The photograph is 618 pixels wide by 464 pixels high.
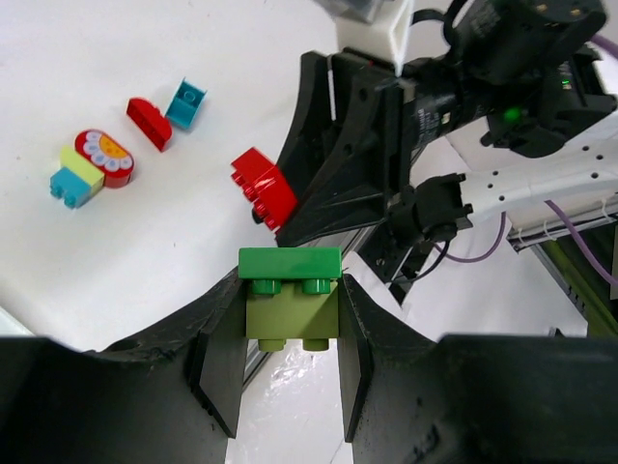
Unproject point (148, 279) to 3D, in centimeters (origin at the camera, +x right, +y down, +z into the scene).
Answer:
(-17.8, 4.9, 41.9)

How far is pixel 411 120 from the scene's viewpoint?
0.234 m

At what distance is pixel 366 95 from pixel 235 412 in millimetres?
174

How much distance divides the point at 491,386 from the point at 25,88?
528 mm

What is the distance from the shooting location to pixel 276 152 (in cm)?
56.8

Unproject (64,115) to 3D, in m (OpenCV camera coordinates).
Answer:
(-0.276, -0.135, 0.423)

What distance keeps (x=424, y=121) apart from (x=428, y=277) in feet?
1.486

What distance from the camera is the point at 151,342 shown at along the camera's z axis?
7.5cm

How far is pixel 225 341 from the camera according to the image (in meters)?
0.102

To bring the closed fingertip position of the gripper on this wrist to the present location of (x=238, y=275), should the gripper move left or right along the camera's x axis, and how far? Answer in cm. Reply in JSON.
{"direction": "left", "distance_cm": 1.8}

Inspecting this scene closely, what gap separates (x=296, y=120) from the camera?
262 mm

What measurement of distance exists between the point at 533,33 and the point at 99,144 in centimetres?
40.0

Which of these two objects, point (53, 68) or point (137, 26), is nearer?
point (53, 68)

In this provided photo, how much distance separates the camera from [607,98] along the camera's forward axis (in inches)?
11.21

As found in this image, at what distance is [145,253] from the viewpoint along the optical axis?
42.5 centimetres

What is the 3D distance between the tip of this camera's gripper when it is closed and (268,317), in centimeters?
2.7

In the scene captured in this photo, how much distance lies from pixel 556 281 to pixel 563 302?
4.9cm

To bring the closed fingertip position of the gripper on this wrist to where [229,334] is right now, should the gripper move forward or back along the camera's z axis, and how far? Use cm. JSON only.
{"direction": "back", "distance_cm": 4.3}

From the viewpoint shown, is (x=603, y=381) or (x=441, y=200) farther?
(x=441, y=200)

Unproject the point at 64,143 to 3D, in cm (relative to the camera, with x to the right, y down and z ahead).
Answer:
(-27.0, -10.1, 41.5)

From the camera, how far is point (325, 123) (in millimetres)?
269

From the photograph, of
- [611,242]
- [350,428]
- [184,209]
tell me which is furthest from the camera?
[611,242]

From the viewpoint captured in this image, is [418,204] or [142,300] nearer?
[142,300]

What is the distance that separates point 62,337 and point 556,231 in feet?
2.789

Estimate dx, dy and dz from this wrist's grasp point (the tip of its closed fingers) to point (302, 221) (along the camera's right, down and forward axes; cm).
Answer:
(0.2, -2.6, 9.9)

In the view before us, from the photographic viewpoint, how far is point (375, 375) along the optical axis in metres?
0.065

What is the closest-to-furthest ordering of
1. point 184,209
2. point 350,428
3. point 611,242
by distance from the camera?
point 350,428, point 184,209, point 611,242
